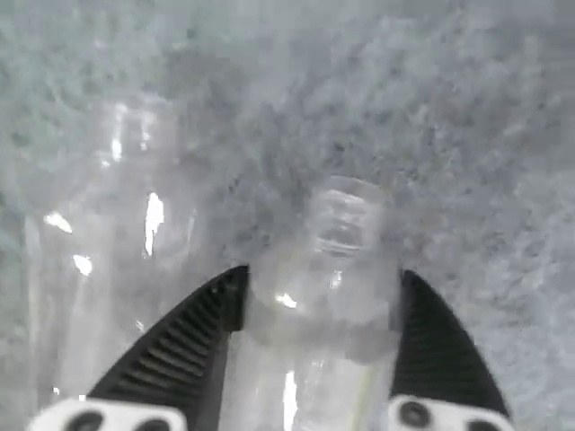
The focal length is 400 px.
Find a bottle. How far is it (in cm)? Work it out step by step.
Pixel: (117, 233)
Endpoints: (28, 253), (201, 243)
Size in the image = sqrt((201 - 28)^2 + (253 - 243)^2) = 173 px
Actual size ≈ 5.5 cm
Distance = focal length * actual size / size in the image = 400 * 5.5 / 173 = 12.7 cm
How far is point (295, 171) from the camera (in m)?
0.117
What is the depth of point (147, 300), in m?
0.135
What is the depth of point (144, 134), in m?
0.113
